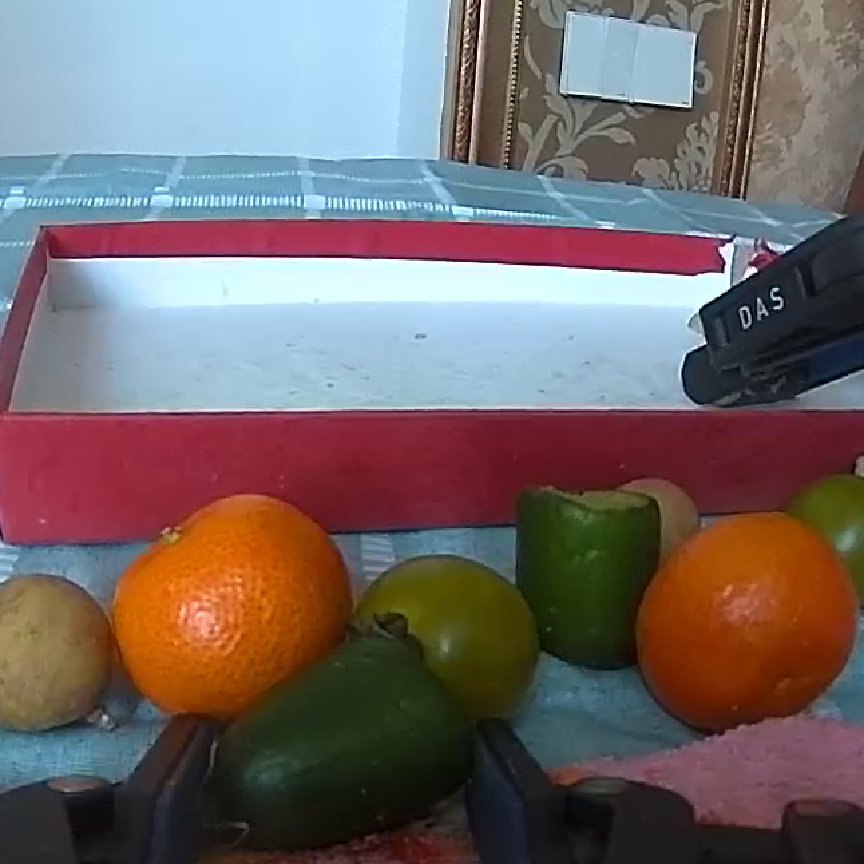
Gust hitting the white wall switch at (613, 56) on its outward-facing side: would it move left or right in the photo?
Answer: left
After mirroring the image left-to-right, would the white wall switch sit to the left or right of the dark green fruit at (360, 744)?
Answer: left
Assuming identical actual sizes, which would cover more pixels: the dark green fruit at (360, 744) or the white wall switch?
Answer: the dark green fruit
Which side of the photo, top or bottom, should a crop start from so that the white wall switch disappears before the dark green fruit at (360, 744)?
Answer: top
